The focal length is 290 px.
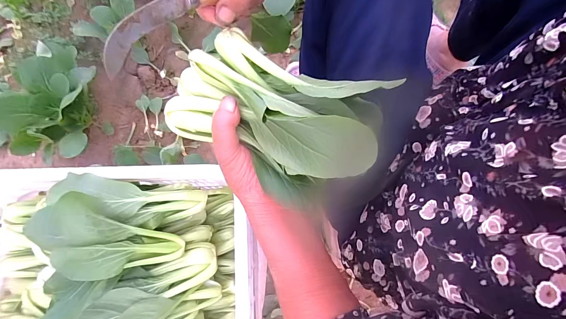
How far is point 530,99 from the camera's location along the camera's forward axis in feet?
0.644

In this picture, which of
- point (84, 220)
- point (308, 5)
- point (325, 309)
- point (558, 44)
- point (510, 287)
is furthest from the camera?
point (308, 5)

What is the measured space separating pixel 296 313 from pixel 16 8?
987 mm

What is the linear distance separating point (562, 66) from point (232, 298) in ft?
1.547

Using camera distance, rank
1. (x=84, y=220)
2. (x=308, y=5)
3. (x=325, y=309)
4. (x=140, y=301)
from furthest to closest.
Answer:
1. (x=308, y=5)
2. (x=140, y=301)
3. (x=84, y=220)
4. (x=325, y=309)

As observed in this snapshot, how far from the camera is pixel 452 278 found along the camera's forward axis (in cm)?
16.9

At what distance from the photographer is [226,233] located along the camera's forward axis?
471 millimetres

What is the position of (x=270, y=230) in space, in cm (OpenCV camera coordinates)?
(-1.2, 7.3, 29.8)

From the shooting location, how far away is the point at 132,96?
769 millimetres

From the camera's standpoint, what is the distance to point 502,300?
142mm

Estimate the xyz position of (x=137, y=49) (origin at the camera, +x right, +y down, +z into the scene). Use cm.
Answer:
(-39.4, -29.7, 79.3)

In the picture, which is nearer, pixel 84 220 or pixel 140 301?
pixel 84 220

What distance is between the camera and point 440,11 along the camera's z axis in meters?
0.841

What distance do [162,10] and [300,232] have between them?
23.7cm

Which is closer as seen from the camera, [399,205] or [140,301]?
[399,205]

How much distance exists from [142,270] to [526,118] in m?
0.427

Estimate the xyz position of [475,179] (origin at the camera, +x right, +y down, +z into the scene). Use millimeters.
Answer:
(124, 13, 188)

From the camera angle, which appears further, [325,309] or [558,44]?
[325,309]

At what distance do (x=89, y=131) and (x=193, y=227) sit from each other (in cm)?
47.2

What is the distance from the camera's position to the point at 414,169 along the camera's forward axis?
0.913ft

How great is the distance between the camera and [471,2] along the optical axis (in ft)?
1.865

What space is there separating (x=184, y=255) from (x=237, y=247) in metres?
0.091

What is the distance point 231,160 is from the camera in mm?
285
